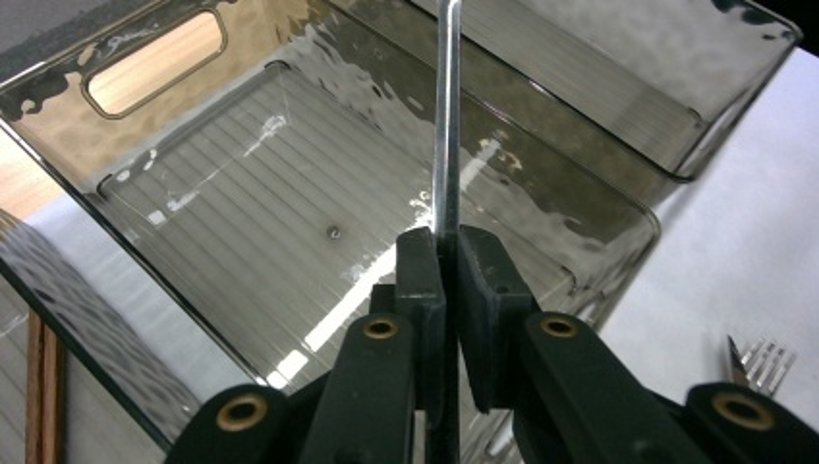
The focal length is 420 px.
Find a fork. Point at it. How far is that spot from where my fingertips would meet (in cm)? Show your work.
Where the fingertips would meet: at (447, 256), depth ≈ 11.2 cm
Fork: at (760, 366), depth ≈ 23.1 cm
Forward = object depth - fingertip depth = 23.1 - 11.2 = 11.9 cm
Right of the fingertips ≈ 18.6 cm
Down from the fingertips ≈ 6.8 cm
Distance = √(forward² + right² + down²) = √(11.9² + 18.6² + 6.8²) = 23.1 cm
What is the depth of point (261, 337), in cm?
21.8
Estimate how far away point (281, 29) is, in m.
0.278
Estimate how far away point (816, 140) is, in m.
0.306
